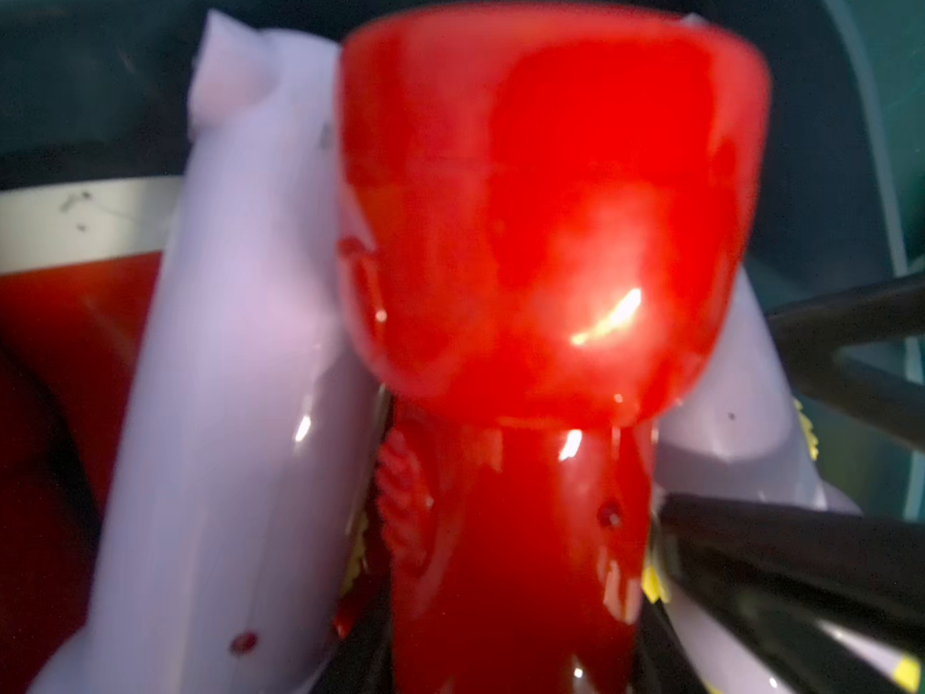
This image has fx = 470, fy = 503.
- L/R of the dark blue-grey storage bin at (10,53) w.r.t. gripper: left
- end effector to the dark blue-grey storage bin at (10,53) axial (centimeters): 3
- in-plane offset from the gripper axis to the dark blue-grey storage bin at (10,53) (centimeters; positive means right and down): -9, -9
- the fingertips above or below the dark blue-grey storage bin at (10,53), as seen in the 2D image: below
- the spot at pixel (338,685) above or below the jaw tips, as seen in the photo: below
